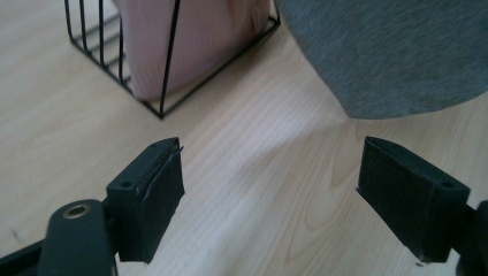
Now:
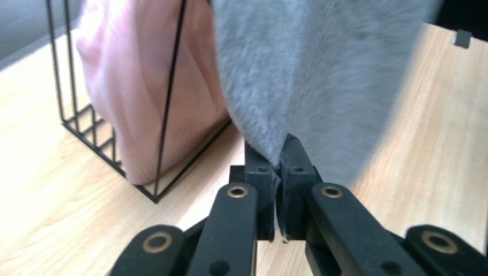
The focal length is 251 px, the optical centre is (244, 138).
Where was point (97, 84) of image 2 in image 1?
out of view
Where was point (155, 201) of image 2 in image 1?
[161, 118]
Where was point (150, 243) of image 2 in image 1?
on the gripper
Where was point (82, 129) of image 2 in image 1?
[90, 47]
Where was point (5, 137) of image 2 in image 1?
[12, 50]
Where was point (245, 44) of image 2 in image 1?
out of view
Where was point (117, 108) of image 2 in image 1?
out of view
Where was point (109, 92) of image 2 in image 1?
out of view
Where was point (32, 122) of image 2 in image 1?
[40, 38]
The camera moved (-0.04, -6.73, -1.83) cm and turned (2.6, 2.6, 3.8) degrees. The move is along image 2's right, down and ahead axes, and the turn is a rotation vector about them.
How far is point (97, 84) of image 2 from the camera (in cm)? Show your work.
Same point in image 1: out of view, so can't triangulate
Estimated depth ≈ 16.3 cm
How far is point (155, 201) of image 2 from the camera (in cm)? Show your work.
Same point in image 1: (161, 118)
Lens distortion: small
Corrected for the turn = (161, 118) rotated by (-2.6, -2.6, -3.8) degrees = (148, 135)
Parallax in y = 135 - 201 = -66 px
Pixels from centre = 135 - 138 = -3 px
Depth = (focal length · move down - pixels from centre · move ahead) / parallax = (251 · (-6.73) - (-3) · (-1.83)) / (-66) = (-1689.23 - 5.49) / (-66) = -1694.72 / (-66) = 25.7 cm
